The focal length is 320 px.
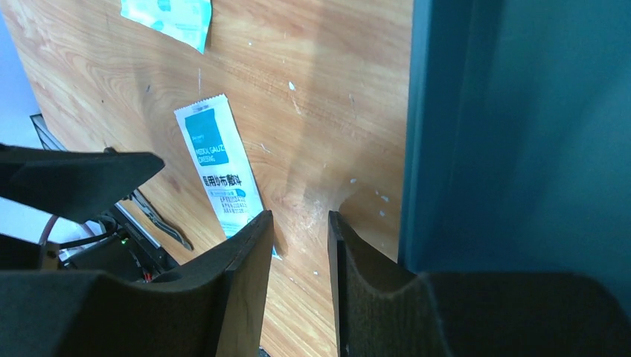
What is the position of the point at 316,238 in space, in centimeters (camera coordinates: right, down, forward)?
(0.2, 3.2, 16.6)

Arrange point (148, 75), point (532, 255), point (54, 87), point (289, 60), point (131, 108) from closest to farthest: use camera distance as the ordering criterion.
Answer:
1. point (532, 255)
2. point (289, 60)
3. point (148, 75)
4. point (131, 108)
5. point (54, 87)

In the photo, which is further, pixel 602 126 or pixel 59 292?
pixel 602 126

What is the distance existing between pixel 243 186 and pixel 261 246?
0.250 ft

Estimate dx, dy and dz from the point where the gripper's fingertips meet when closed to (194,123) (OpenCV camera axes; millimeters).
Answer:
(-66, -52, 45)

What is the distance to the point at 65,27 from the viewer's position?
10.61 inches

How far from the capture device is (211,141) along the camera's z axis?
7.41 inches

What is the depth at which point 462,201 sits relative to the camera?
0.10m

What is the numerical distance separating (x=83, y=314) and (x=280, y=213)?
14.5 cm

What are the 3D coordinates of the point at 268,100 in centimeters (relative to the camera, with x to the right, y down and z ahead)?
(-2.1, -3.6, 14.9)

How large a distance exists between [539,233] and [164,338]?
0.10 meters

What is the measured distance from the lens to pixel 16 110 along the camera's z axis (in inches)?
18.83

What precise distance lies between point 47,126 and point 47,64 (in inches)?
6.51

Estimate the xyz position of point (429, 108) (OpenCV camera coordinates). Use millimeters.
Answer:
(30, -17, 81)

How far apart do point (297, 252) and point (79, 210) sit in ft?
0.49

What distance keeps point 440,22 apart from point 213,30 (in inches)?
4.64

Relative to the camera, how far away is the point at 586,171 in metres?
0.08

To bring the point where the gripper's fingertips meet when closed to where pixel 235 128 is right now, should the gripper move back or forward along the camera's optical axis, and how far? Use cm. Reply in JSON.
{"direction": "forward", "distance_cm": 2.2}

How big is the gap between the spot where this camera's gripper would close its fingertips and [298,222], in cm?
2.2

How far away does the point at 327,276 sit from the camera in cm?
17.3

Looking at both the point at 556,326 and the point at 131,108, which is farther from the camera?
the point at 131,108

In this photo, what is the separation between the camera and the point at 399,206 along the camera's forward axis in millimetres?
125

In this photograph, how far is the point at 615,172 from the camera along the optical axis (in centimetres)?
7.8

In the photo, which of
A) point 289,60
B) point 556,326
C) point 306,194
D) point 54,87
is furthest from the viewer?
point 54,87

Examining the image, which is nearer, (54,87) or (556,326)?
(556,326)

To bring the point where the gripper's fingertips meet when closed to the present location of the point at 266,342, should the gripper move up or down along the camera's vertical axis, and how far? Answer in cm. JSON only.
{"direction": "down", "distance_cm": 11.8}

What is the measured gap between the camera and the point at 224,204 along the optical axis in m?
0.21
